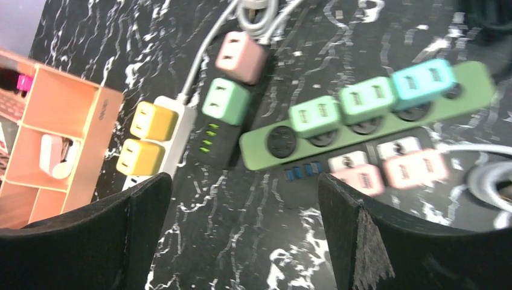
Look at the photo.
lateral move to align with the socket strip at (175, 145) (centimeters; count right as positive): -9.8
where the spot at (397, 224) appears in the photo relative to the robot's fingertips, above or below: below
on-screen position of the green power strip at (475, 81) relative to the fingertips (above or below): above
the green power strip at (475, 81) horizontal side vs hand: right
